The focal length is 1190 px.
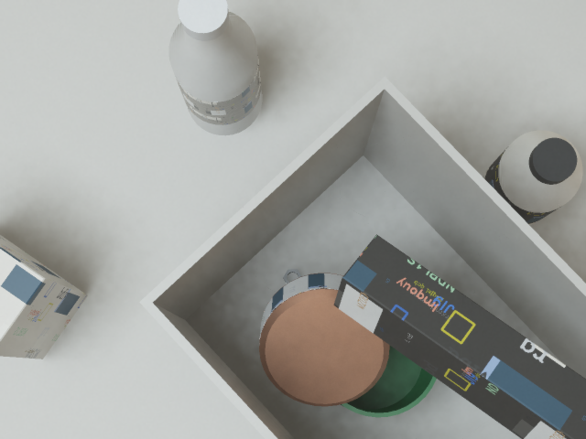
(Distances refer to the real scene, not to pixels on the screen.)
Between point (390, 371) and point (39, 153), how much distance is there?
32.3cm

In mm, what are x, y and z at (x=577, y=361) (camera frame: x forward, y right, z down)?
(863, 206, 103)

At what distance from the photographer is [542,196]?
32.44 inches

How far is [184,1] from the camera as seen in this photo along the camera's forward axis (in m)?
0.71

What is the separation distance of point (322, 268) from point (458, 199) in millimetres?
171

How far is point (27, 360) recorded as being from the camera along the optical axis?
3.000 ft

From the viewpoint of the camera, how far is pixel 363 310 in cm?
73.2

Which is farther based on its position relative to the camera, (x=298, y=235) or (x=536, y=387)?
(x=298, y=235)

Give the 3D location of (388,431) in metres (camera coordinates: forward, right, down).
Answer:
(0.905, 0.073, 0.161)

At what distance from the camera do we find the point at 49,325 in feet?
2.82

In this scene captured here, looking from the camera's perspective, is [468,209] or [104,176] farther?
[104,176]

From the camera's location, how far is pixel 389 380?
35.66 inches

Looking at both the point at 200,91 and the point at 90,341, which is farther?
the point at 90,341

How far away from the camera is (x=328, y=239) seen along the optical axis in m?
0.92

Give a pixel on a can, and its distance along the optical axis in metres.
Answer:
(318, 345), 0.769 metres

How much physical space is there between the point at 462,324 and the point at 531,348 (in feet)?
0.14

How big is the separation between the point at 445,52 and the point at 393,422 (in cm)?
29.4

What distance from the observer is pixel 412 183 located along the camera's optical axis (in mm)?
861
